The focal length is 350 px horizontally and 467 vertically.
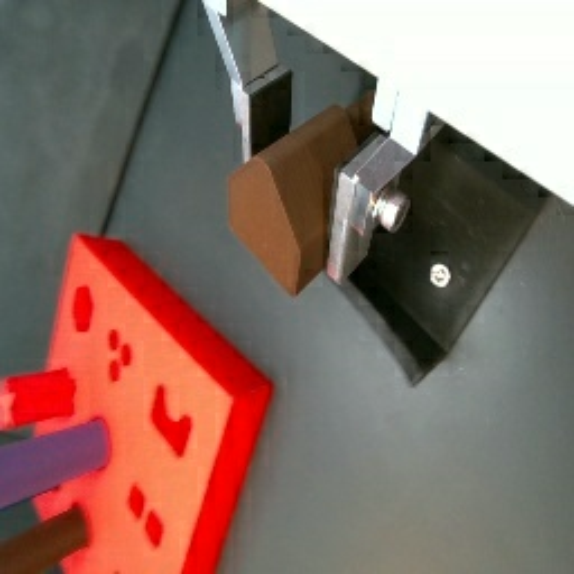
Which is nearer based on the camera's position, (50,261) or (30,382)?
(30,382)

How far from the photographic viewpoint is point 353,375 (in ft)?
0.779

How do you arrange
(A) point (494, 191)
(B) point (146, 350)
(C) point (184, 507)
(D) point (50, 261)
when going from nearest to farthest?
(A) point (494, 191) → (C) point (184, 507) → (B) point (146, 350) → (D) point (50, 261)

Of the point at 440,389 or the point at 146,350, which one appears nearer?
the point at 440,389

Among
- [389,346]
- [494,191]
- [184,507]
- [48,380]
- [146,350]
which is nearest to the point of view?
[389,346]

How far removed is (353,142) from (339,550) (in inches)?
8.08

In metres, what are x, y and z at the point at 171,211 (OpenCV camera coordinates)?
(-0.106, -0.057, 0.342)

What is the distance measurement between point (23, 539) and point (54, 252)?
22.1cm

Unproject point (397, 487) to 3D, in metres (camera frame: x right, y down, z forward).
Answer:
(0.074, 0.094, 0.220)

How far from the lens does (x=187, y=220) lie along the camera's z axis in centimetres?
32.9

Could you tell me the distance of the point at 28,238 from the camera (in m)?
0.387

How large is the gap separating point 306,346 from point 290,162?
148mm

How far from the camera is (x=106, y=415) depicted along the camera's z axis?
0.309m

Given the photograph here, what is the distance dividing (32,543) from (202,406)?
184 millimetres

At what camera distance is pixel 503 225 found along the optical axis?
186mm

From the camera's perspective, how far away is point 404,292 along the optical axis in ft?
0.699

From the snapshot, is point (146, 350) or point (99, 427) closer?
point (146, 350)

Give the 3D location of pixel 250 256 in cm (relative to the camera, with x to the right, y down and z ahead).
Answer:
(-2.5, -2.0, 28.8)

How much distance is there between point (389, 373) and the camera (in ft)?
0.736

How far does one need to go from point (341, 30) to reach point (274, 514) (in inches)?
10.15

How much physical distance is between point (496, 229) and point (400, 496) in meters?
0.132

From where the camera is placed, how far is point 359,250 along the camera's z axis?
0.430 feet

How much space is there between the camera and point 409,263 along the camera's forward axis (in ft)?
0.696
